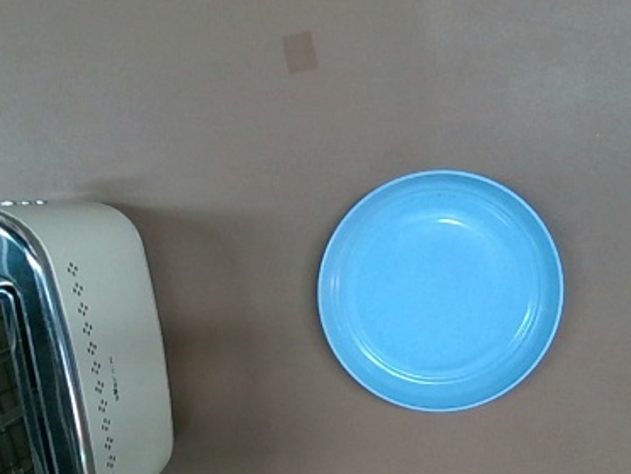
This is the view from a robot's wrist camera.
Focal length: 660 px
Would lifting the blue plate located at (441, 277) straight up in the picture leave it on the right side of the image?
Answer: yes
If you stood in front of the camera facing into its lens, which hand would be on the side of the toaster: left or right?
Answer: right
